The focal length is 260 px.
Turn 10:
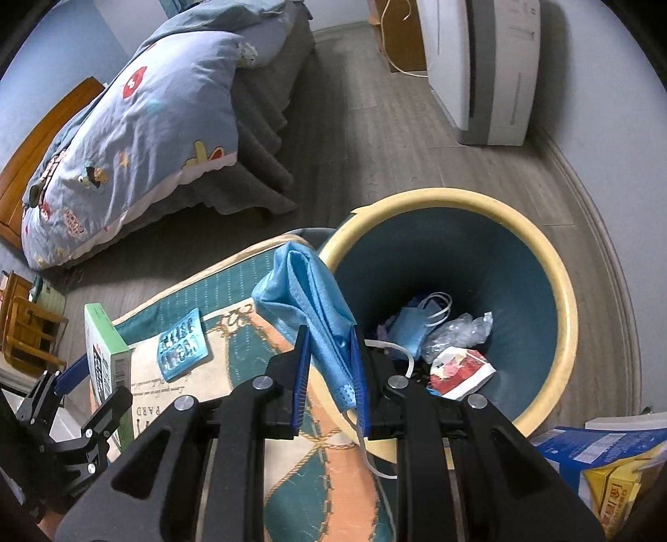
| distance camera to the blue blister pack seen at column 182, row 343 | 27.3 centimetres |
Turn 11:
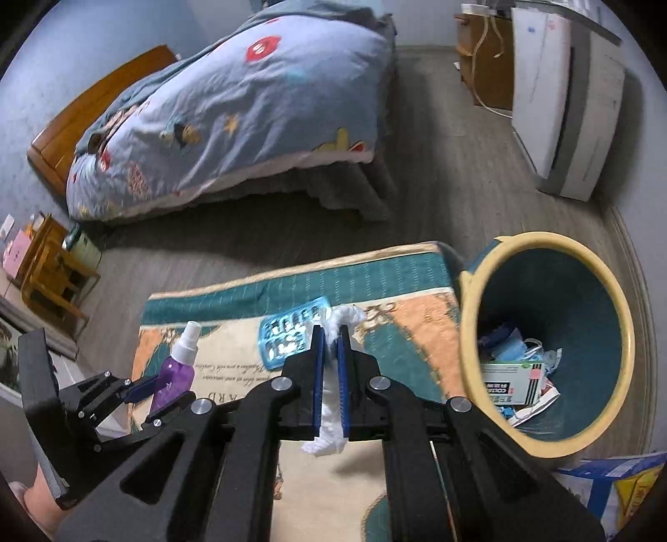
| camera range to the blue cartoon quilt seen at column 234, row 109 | 39.0 centimetres |
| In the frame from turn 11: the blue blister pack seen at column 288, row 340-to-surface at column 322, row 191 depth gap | 22.5 centimetres |
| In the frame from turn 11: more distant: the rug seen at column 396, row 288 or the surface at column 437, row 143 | The surface at column 437, row 143 |
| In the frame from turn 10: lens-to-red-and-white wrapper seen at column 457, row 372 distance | 31.2 centimetres |
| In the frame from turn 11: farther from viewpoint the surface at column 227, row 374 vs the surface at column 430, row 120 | The surface at column 430, row 120 |
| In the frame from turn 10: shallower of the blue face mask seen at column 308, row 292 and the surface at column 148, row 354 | The blue face mask seen at column 308, row 292 |
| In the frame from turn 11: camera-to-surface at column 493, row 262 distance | 23.9 centimetres |
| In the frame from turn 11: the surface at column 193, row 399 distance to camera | 18.2 centimetres |
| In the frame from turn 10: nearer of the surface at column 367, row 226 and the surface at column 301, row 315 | The surface at column 301, row 315 |
